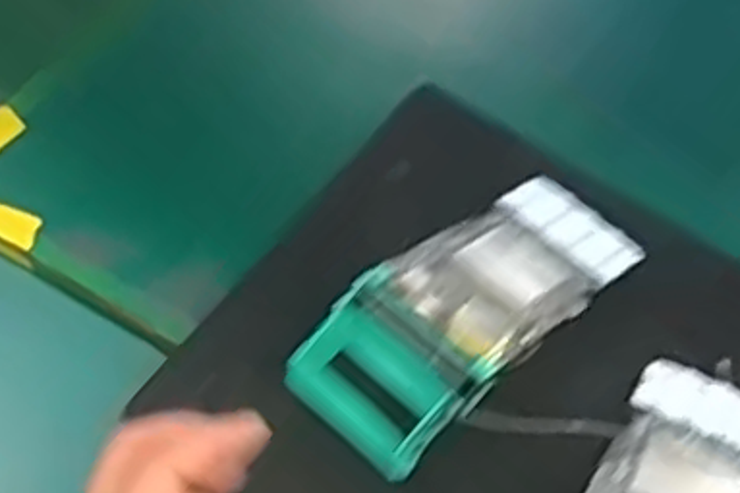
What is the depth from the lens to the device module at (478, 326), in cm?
48.7
